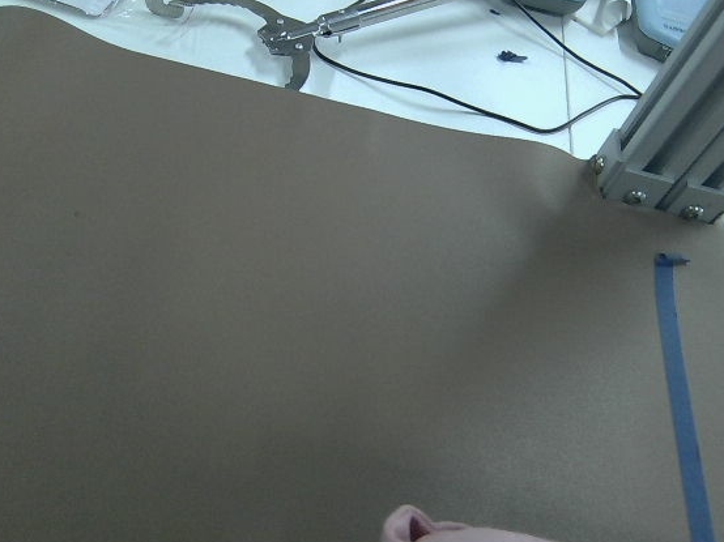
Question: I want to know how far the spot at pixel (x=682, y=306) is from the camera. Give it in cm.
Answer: 30.0 centimetres

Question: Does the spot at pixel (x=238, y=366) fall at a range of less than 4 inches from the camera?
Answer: nope

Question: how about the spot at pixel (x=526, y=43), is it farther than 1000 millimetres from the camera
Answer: nope

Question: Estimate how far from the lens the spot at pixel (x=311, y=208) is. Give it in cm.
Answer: 29.4 centimetres

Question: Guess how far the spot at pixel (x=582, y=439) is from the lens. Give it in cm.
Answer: 24.9 centimetres

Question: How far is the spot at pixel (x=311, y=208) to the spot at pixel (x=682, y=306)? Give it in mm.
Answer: 188 millimetres

